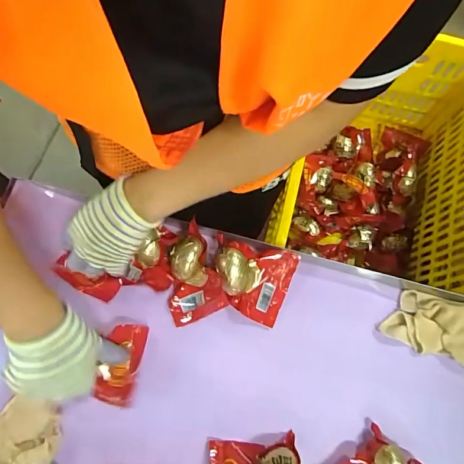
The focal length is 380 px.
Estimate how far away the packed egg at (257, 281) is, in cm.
47.1
